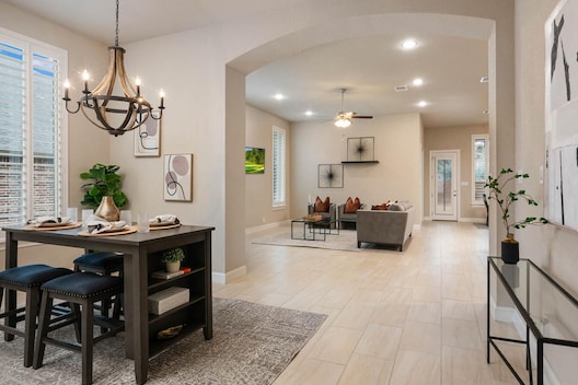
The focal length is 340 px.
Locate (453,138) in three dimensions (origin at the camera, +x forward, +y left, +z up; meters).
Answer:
(10.63, -5.28, 1.73)

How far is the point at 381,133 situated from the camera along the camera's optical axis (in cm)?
920

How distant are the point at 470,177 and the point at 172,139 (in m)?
9.41

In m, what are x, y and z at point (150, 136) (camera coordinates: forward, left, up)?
(4.53, 1.84, 0.75)

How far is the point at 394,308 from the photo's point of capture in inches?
126

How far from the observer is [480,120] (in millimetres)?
9675

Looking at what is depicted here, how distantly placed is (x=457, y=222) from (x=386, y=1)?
28.8ft

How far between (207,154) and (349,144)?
609 centimetres

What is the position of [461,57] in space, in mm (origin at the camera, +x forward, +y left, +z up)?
(4989, -2591, 2026)

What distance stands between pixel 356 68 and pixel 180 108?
9.67 feet

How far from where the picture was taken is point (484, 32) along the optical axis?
10.5 feet

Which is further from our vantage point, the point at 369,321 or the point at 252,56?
the point at 252,56

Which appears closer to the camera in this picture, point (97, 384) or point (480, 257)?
point (97, 384)

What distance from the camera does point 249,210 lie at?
315 inches

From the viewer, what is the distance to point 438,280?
416cm

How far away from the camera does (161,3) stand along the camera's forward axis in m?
3.69

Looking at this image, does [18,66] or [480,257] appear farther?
[480,257]

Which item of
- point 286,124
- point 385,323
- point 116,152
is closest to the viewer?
point 385,323

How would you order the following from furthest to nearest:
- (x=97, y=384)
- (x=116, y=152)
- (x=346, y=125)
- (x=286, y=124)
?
1. (x=286, y=124)
2. (x=346, y=125)
3. (x=116, y=152)
4. (x=97, y=384)

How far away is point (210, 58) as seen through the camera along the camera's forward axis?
13.8 feet

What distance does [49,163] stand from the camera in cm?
410

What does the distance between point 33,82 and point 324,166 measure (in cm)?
710

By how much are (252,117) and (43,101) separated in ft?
15.4
